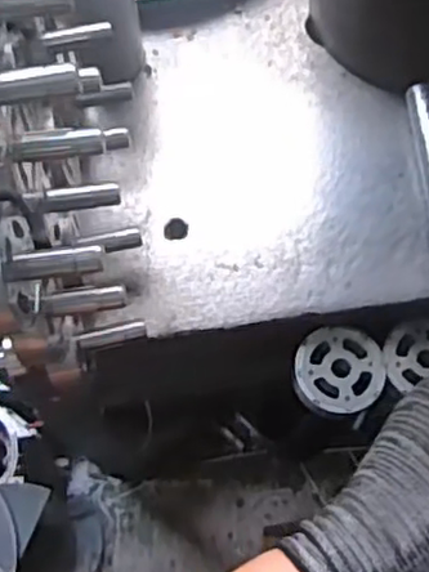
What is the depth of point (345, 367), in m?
0.474
